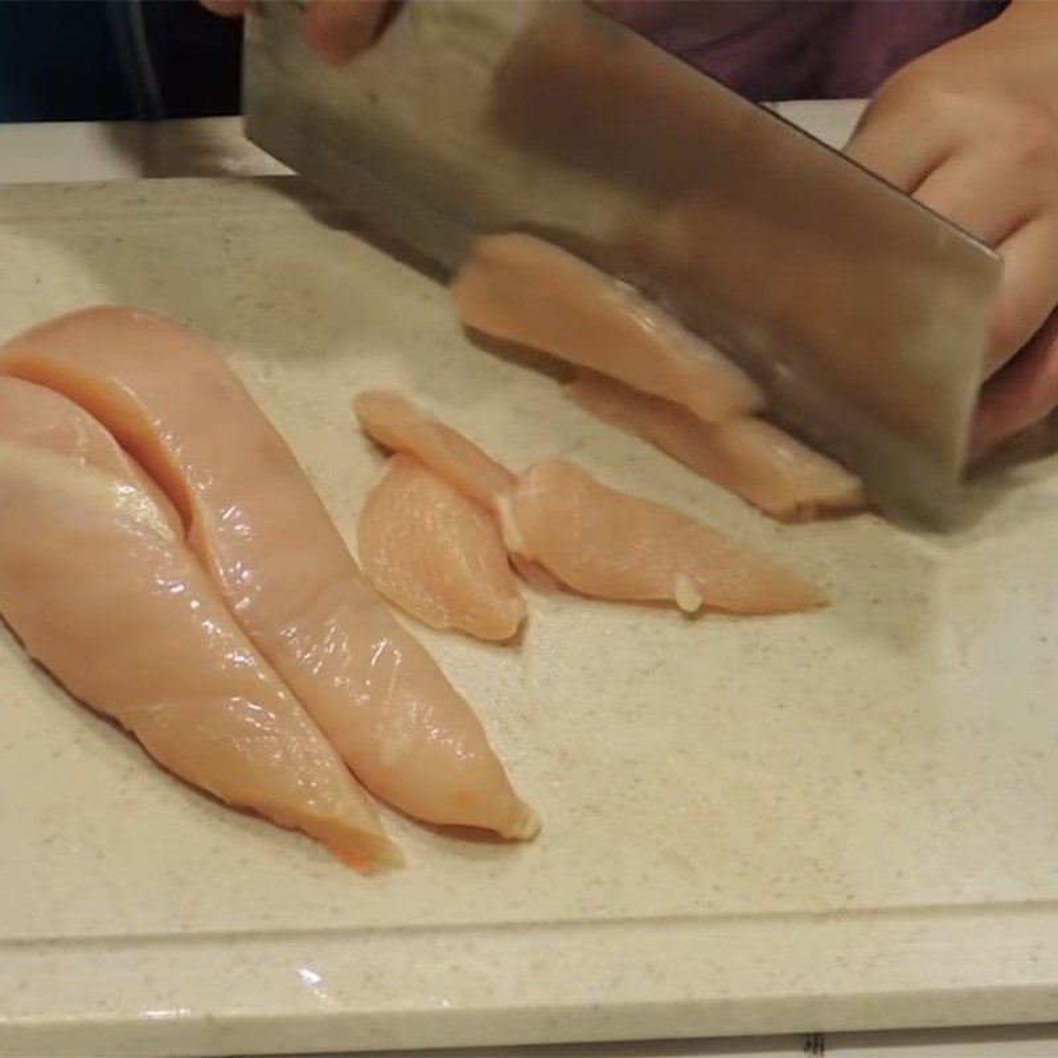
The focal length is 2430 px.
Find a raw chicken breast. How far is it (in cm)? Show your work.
Position in the image: (595, 325)
Opposite edges: (466, 265), (759, 405)
Size in the image = √((759 - 466)² + (405 - 265)²) = 325 px
Real size ≈ 8.5 cm
Distance from the camera = focal length × real size / size in the image = 2430 × 8.5 / 325 = 63.6 cm
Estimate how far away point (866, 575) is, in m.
0.603
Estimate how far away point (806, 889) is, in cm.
53.6
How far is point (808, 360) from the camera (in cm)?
61.4
